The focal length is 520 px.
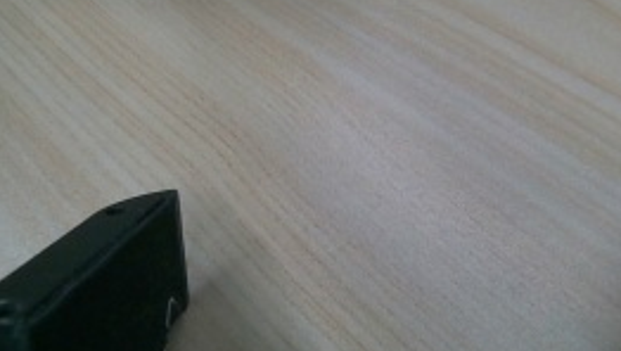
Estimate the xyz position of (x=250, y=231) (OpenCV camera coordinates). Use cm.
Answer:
(-1.2, 1.1, 10.7)

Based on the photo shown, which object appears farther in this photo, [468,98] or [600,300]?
[468,98]

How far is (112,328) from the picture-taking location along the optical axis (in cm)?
6.9

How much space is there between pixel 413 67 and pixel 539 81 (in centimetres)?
3.0

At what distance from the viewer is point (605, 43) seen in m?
0.12

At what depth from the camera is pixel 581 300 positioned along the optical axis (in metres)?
0.09

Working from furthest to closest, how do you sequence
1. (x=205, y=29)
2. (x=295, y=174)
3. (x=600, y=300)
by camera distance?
1. (x=205, y=29)
2. (x=295, y=174)
3. (x=600, y=300)

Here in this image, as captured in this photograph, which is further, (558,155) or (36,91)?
(36,91)

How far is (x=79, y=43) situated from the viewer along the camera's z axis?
136mm

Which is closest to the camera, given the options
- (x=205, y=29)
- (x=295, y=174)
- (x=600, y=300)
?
(x=600, y=300)

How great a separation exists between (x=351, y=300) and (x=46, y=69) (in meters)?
0.09

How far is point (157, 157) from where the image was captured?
0.12 m

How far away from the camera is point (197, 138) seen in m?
0.12

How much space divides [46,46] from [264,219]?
0.246ft

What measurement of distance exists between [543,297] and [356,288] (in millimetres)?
36

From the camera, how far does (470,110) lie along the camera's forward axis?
4.44 inches

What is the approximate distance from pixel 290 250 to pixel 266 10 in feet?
0.21

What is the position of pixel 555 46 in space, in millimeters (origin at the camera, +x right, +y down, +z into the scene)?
(59, -31, 117)

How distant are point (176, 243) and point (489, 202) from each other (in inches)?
2.38

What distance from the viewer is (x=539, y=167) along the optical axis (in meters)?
0.10

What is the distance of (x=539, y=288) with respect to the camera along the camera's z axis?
9.3 centimetres

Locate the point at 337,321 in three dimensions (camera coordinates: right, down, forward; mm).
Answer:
(5, 27, 97)
